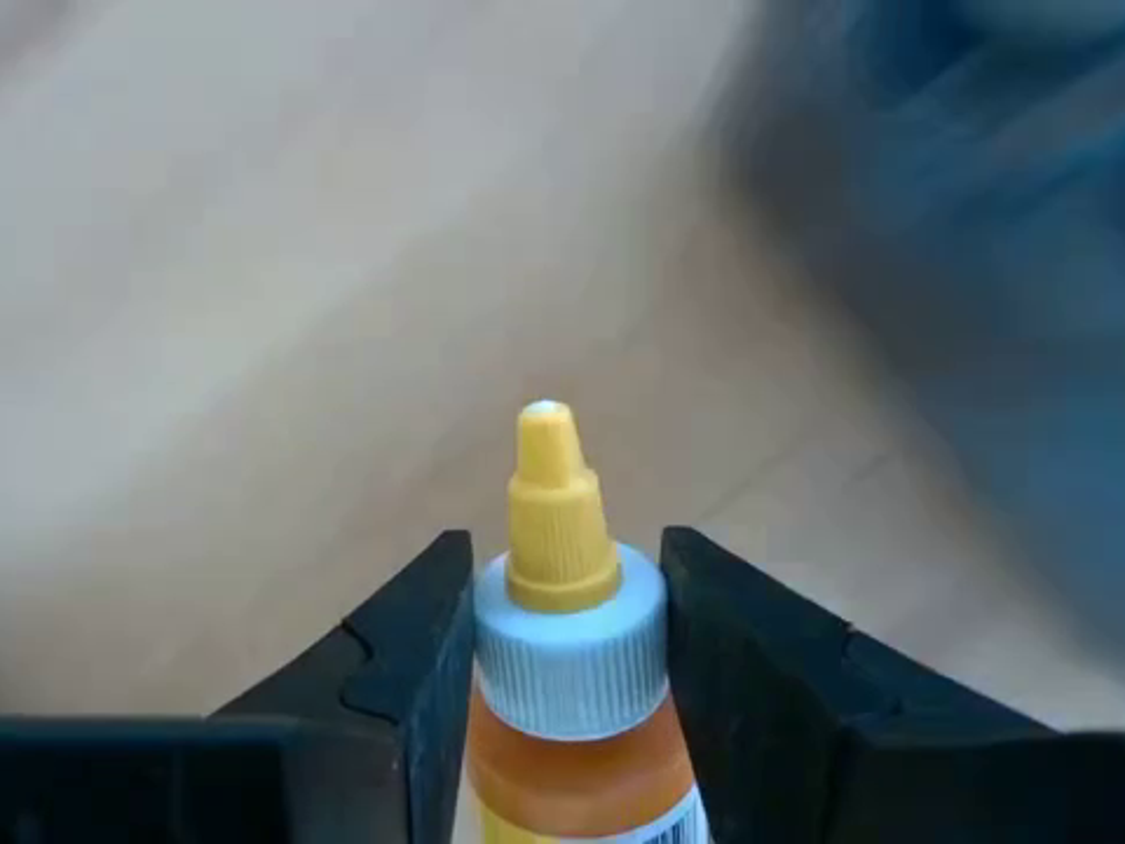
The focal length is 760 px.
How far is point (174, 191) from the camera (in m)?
0.192
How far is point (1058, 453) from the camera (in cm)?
18.5
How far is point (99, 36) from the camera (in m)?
0.191
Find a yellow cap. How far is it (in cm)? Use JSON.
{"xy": [563, 549], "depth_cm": 9.2}
